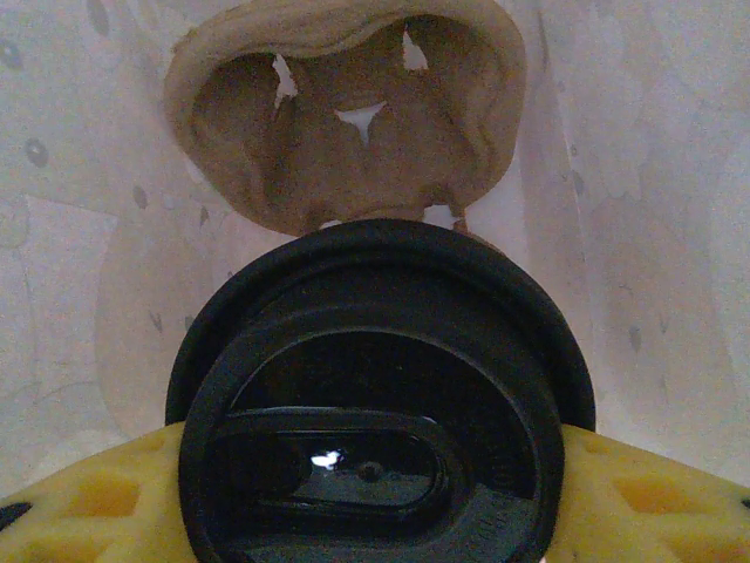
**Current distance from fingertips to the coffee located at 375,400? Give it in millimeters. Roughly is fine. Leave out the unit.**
19

